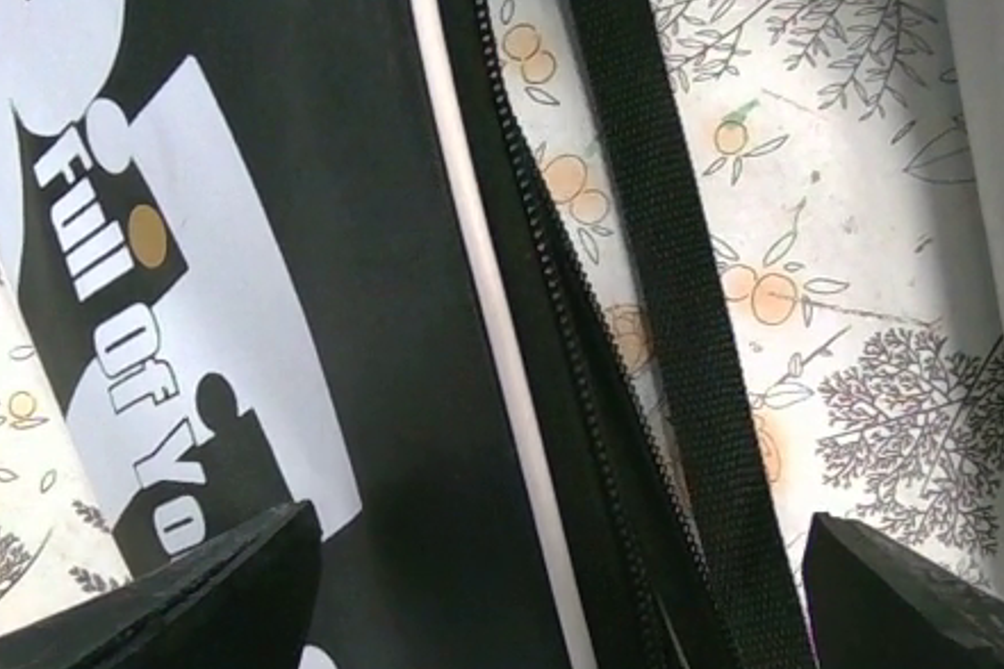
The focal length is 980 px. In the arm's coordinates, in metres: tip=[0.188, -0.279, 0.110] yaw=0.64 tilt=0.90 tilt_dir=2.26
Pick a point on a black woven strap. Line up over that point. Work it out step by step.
Black woven strap: at (745, 645)
Spot straight below the gripper: (586, 502)
Gap right in the image ≈ 0.039 m
Gap up in the image ≈ -0.034 m
Image right, in the arm's axes = (cos(yaw), sin(yaw)) = (cos(0.64), sin(0.64)) = (0.802, 0.597)
Image up, in the arm's axes = (-sin(yaw), cos(yaw)) = (-0.597, 0.802)
Move = gap right × image right + gap up × image up = 0.039 × (0.802, 0.597) + (-0.034) × (-0.597, 0.802) = (0.052, -0.004) m
Goal = tip + move = (0.188, -0.279) + (0.052, -0.004) = (0.240, -0.283) m
Distance to move = √(0.052² + (-0.004)²) = 0.052 m
Already lined up (within 0.02 m)? 0.052 ≥ 0.02, so no
